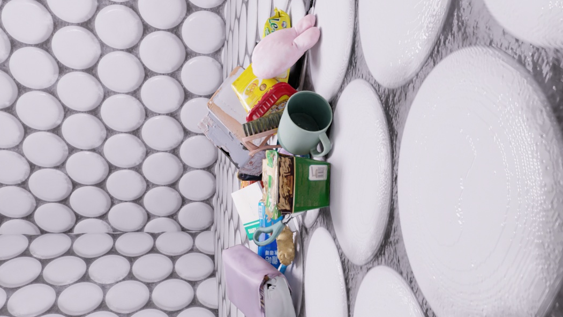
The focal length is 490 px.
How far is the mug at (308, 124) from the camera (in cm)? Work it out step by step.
Opposite edges: (304, 90), (304, 155)
Real size ≈ 11.7 cm
Apparent size = 155 - 90 = 65 px
Distance = focal length * real size / apparent size = 490 * 11.7 / 65 = 88.2 cm
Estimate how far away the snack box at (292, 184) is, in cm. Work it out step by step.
Opposite edges: (274, 150), (274, 218)
Real size ≈ 12.1 cm
Apparent size = 218 - 150 = 68 px
Distance = focal length * real size / apparent size = 490 * 12.1 / 68 = 87.2 cm
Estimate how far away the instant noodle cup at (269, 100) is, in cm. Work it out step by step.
Opposite edges: (249, 64), (249, 136)
Real size ≈ 15.3 cm
Apparent size = 136 - 64 = 72 px
Distance = focal length * real size / apparent size = 490 * 15.3 / 72 = 104.1 cm
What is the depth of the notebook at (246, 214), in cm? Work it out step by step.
Opposite edges: (233, 192), (251, 239)
Real size ≈ 14.1 cm
Apparent size = sqrt((251 - 233)^2 + (239 - 192)^2) = 50 px
Distance = focal length * real size / apparent size = 490 * 14.1 / 50 = 138.2 cm
